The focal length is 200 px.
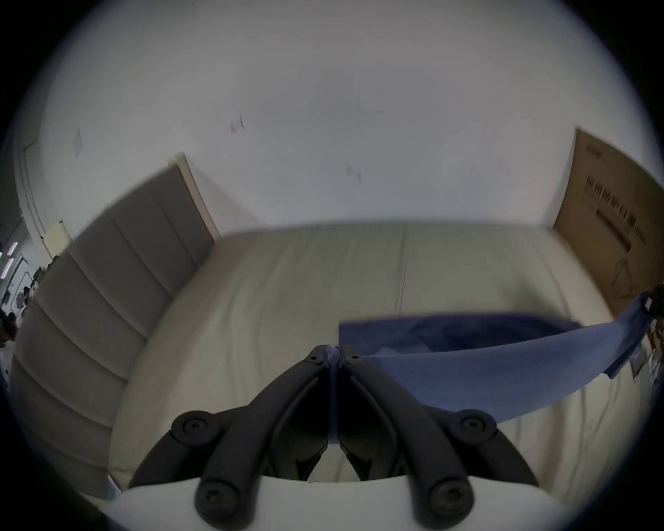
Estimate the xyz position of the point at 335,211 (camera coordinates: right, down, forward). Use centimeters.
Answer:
(1.1, -18.1, 62.9)

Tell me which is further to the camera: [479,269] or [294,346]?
[479,269]

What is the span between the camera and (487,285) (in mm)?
355

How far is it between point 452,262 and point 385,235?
20.2cm

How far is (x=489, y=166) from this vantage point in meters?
0.430

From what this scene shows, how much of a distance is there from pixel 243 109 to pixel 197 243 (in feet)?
1.600

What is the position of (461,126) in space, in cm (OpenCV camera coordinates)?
(35.7, -38.9, 37.6)

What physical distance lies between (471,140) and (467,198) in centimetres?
19.1

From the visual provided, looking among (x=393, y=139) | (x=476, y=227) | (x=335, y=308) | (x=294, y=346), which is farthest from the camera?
(x=476, y=227)

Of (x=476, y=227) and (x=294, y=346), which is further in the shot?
(x=476, y=227)

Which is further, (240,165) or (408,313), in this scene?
(240,165)

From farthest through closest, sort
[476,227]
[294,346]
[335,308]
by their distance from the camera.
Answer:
[476,227] > [335,308] > [294,346]

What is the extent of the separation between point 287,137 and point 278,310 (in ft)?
1.529

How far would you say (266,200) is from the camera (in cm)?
62.5

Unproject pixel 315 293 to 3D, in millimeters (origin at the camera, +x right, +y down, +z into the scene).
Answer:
(-35, 58, 418)

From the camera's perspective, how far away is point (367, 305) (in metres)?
0.374

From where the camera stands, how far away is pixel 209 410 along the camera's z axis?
23.9cm

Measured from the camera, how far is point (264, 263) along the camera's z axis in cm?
52.6

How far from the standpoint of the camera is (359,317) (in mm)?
358

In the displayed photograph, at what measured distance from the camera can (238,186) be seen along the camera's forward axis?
594mm

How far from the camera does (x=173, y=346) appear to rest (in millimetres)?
348

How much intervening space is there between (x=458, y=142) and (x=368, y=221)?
0.378 meters

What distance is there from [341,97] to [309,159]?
20.3cm
